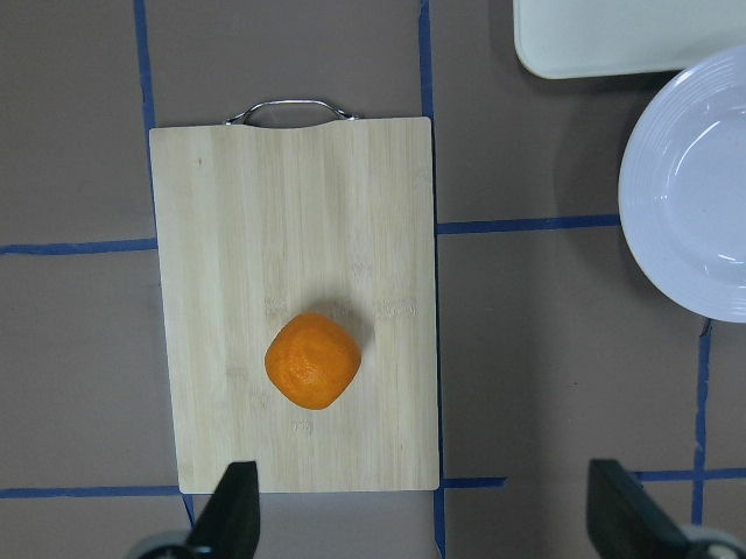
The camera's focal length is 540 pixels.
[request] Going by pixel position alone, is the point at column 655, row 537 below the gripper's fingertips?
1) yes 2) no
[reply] 1
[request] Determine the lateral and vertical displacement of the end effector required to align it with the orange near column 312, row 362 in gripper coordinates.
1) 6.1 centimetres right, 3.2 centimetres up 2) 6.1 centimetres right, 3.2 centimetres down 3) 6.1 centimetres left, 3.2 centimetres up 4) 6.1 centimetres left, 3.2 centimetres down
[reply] 4
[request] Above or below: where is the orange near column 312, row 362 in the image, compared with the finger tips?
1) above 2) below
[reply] 1
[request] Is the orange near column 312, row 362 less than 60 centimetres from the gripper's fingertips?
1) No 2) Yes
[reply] 2
